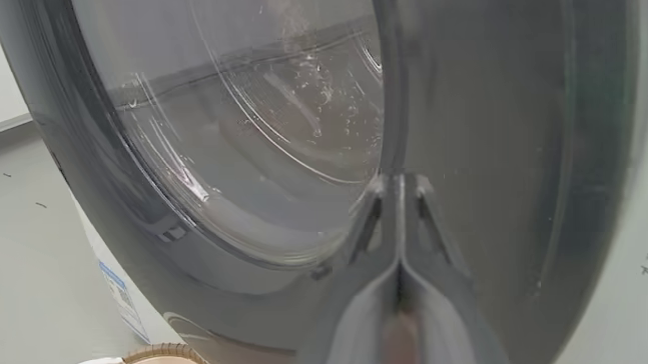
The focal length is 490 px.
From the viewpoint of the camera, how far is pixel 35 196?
3.506ft

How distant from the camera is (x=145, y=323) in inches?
24.50

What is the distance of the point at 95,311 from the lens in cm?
74.8

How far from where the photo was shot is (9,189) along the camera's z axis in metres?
1.10

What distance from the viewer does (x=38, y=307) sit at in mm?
768

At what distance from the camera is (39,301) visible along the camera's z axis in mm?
780

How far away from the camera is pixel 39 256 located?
2.893ft
